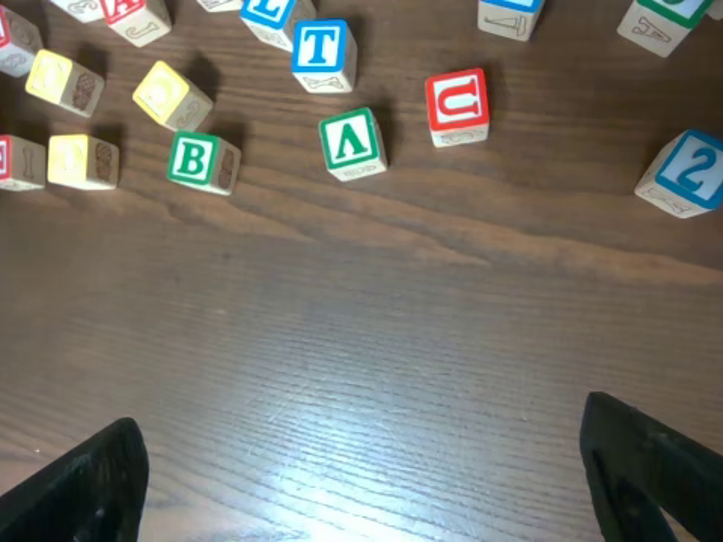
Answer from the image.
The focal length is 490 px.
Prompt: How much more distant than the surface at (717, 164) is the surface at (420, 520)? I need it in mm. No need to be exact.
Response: 54

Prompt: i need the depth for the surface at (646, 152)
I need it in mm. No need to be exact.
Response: 262

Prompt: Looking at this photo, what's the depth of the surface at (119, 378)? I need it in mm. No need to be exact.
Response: 326

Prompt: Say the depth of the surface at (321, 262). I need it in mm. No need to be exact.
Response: 298

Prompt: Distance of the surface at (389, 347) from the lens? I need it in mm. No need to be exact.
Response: 288

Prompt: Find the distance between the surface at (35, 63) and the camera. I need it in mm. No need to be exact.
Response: 311

